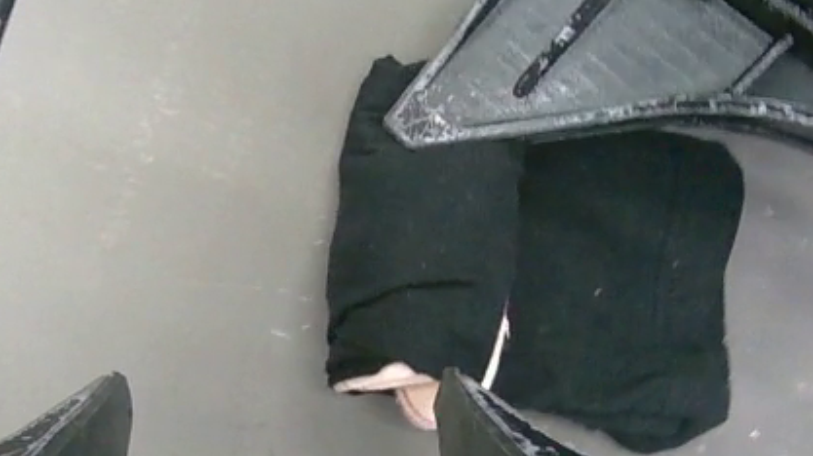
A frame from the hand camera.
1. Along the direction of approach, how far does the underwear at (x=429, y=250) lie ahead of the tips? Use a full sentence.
The axial distance from the jaws to the underwear at (x=429, y=250) is 5.8 centimeters.
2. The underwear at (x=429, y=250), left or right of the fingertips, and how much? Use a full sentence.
The left-right offset of the underwear at (x=429, y=250) with respect to the end effector is 3.8 centimeters to the right.
